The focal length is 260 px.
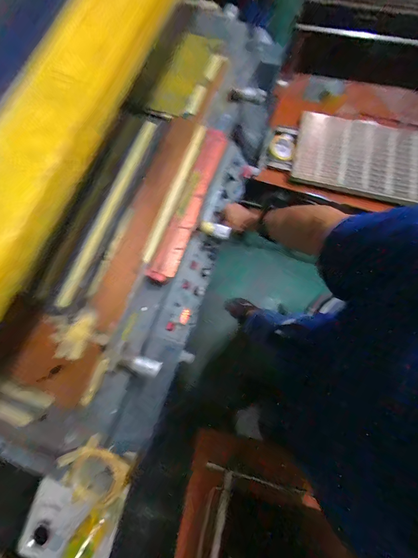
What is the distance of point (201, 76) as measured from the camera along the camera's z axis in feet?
2.091

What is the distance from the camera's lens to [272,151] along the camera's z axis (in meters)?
1.002

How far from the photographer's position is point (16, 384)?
48.6 centimetres

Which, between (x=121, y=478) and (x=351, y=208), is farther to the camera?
(x=351, y=208)

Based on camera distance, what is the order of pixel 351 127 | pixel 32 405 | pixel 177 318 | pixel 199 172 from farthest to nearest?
1. pixel 351 127
2. pixel 177 318
3. pixel 199 172
4. pixel 32 405

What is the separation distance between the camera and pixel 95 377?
1.645 ft

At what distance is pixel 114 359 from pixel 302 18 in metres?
1.248

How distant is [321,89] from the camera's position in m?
1.199

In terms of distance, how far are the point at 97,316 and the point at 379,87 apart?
4.553 feet

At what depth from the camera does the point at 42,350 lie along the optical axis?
0.505m

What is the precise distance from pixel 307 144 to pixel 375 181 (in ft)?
0.965

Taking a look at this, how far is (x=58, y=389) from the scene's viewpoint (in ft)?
1.654

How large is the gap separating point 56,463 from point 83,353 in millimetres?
236

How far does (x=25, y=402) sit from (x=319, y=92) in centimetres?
157.8

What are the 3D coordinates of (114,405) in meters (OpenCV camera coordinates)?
(-0.220, 0.293, 0.613)

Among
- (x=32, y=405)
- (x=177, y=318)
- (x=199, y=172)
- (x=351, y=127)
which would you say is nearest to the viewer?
(x=32, y=405)

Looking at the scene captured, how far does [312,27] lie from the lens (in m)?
0.941

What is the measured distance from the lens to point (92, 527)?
71.1 cm

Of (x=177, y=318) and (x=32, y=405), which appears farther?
(x=177, y=318)

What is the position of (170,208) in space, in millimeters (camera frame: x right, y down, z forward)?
(-83, -151, 566)

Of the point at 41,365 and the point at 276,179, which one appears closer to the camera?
the point at 41,365

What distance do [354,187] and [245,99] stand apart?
0.554m

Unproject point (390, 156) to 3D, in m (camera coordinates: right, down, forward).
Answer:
(0.681, -0.458, 0.988)
